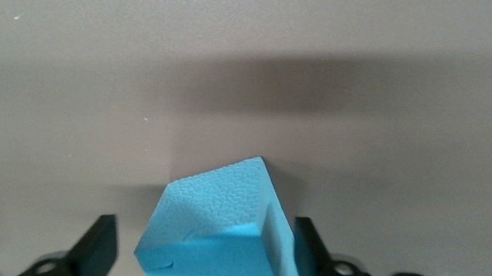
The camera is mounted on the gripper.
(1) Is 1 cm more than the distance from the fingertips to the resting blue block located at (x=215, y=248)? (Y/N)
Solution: N
